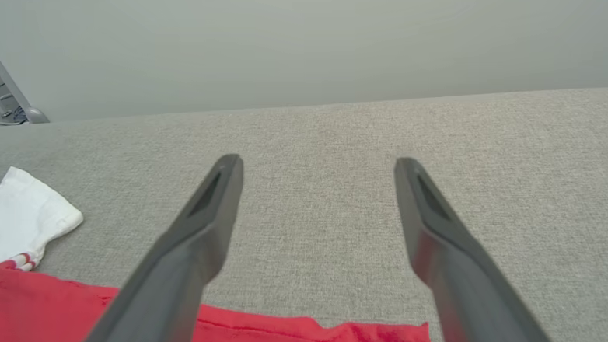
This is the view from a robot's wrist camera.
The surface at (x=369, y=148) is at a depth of 331 mm.
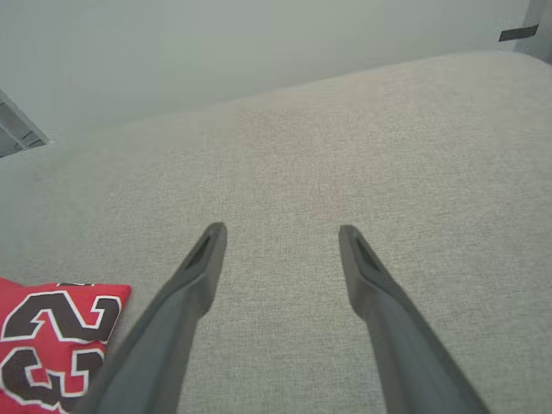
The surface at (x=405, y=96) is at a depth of 330 mm.
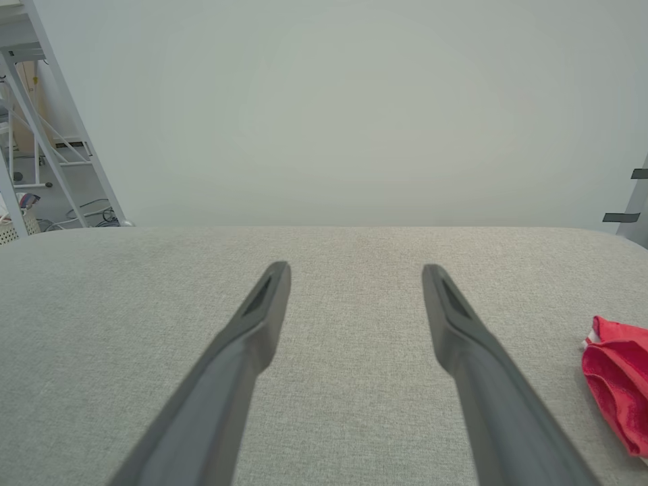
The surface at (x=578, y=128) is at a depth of 550 mm.
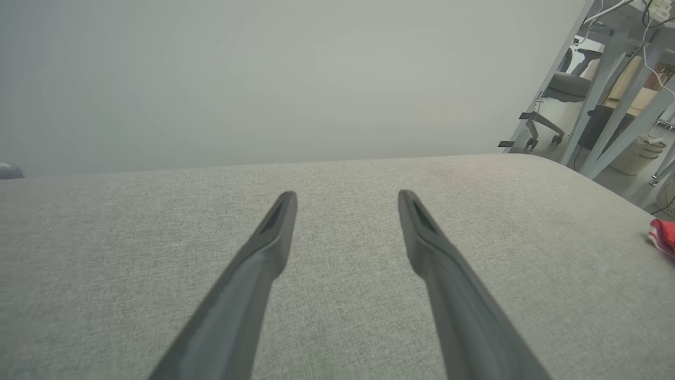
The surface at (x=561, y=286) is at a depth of 221 mm.
